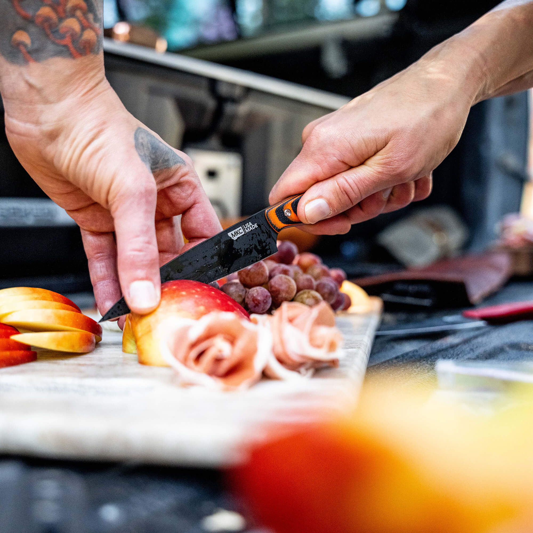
the paring knife at (227, 249) width, estimated: 24 mm
the sliced apple wedge at (58, 341) distance from lens: 378 mm
required jaw opening for the red grape at (282, 289): 19 mm
the g10 knife handle scale - width: 17 mm
